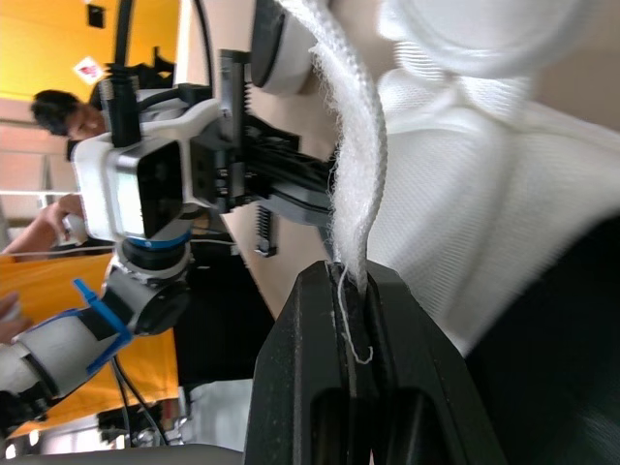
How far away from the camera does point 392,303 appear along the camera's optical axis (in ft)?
0.224

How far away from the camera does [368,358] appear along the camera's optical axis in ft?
0.205

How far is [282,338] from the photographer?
0.213 feet

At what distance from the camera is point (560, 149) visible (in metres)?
0.092

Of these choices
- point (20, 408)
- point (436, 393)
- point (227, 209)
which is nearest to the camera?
point (436, 393)

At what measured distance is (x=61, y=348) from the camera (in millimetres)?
316

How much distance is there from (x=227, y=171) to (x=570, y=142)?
0.480 ft

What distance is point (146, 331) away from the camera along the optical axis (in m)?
0.359

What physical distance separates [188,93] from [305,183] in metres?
0.118

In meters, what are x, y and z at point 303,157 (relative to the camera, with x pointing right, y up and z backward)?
(-0.003, 0.039, -0.188)

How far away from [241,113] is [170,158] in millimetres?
42

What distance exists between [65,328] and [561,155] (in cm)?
37.2

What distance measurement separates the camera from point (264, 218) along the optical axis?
22.6 centimetres

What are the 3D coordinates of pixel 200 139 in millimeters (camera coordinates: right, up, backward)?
(-56, 49, -193)

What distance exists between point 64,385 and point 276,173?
268 millimetres

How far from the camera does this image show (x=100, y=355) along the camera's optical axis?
336mm

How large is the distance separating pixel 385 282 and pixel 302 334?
20mm

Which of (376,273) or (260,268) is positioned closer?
(376,273)

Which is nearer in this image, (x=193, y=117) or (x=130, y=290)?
(x=193, y=117)

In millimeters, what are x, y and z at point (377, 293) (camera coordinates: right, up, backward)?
(12, -10, -71)

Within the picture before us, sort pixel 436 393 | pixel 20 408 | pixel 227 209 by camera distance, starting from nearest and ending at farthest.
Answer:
pixel 436 393 < pixel 227 209 < pixel 20 408

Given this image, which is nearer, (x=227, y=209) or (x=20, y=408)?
(x=227, y=209)

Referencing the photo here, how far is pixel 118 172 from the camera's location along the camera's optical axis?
16.6cm
